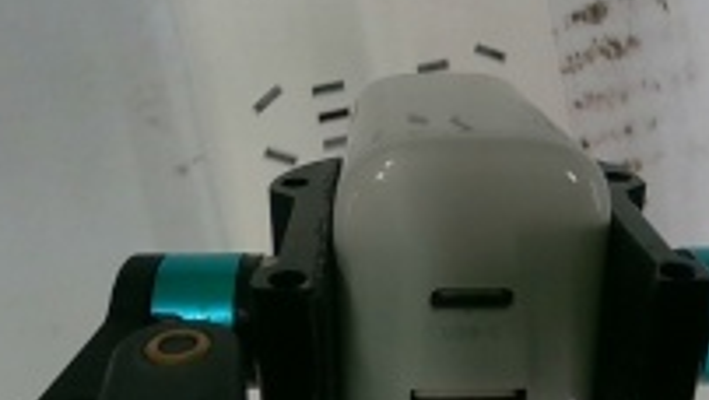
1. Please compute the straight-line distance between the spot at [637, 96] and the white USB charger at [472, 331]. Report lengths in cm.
15 cm.
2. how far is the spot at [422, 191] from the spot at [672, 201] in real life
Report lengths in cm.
16 cm.
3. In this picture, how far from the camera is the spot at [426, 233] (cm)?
8 cm.
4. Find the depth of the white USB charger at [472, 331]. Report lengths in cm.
9 cm.
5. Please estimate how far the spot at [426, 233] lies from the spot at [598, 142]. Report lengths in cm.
14 cm.
